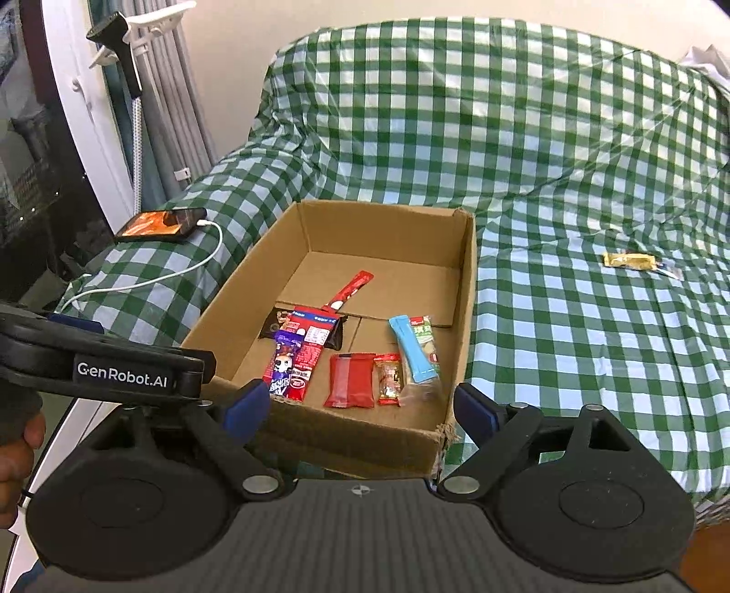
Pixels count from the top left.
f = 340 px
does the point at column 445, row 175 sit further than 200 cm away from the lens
No
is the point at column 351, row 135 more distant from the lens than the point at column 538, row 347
Yes
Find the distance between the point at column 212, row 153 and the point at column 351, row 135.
62 cm
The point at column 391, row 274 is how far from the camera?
53 cm
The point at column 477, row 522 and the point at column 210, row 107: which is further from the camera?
The point at column 210, row 107
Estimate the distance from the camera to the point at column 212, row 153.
104 cm
